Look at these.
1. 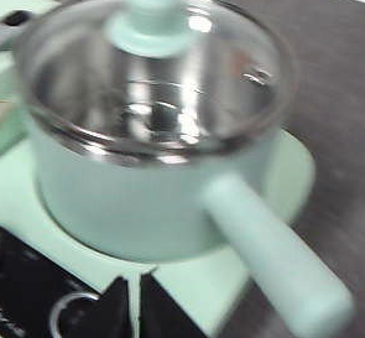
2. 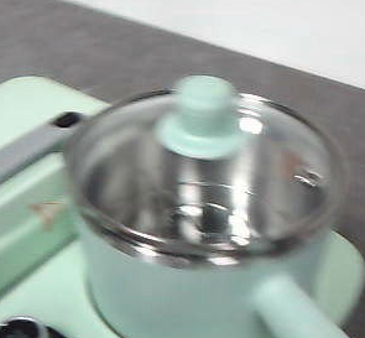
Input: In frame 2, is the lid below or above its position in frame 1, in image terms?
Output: below
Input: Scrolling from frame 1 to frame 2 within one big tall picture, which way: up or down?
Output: up
